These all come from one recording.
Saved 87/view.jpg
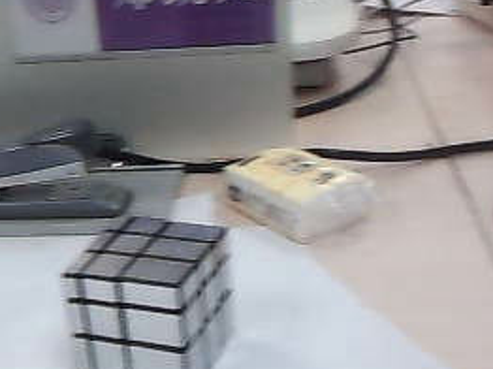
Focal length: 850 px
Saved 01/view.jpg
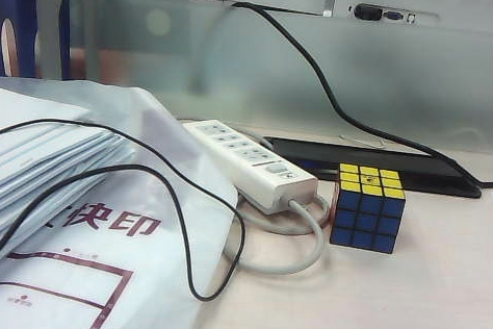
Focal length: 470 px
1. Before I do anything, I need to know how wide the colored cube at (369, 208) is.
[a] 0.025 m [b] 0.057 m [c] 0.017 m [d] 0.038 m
[b]
